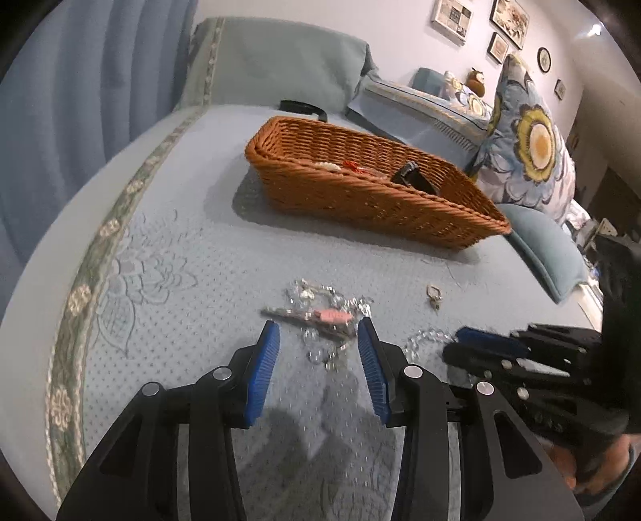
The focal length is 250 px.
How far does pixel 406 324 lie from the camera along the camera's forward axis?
0.555 feet

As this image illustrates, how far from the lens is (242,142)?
371mm

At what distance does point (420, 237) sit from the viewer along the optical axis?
0.818 feet

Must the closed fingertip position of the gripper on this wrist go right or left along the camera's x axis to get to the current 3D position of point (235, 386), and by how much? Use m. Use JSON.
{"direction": "left", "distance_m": 0.028}

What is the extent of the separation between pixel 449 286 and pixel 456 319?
4.0 cm

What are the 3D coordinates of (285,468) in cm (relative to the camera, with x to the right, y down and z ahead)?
(-1.7, 9.8, 8.7)

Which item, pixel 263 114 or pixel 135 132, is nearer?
pixel 135 132

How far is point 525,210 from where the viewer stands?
399 mm

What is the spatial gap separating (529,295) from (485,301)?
127 millimetres

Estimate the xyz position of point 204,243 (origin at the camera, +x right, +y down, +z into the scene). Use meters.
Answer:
(-0.093, -0.017, 0.182)

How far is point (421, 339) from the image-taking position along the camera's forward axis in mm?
162

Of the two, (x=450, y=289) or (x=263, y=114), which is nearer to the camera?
(x=450, y=289)

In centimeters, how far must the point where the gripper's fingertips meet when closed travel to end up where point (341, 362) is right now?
2.7

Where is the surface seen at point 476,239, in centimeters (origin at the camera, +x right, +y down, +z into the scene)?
(17.7, -2.9, 23.8)

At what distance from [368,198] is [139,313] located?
196 mm

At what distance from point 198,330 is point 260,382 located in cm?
7.1

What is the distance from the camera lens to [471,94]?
0.953 metres

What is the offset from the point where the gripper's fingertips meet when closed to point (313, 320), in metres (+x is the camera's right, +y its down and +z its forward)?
(-0.004, -0.001, 0.015)

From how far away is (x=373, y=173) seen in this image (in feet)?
1.092

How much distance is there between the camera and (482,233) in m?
0.221

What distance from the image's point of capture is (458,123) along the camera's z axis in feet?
1.666

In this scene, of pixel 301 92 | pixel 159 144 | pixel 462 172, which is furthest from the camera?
pixel 301 92

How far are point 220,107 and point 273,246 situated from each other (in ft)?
2.753

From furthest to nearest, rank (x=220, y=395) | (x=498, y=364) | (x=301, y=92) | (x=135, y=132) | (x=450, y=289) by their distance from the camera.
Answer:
(x=301, y=92) → (x=135, y=132) → (x=450, y=289) → (x=498, y=364) → (x=220, y=395)

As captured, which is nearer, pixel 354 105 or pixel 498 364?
pixel 498 364

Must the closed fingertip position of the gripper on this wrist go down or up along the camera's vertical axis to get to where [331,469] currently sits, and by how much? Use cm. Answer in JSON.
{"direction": "down", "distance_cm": 6.6}

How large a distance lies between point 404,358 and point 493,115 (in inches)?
23.21
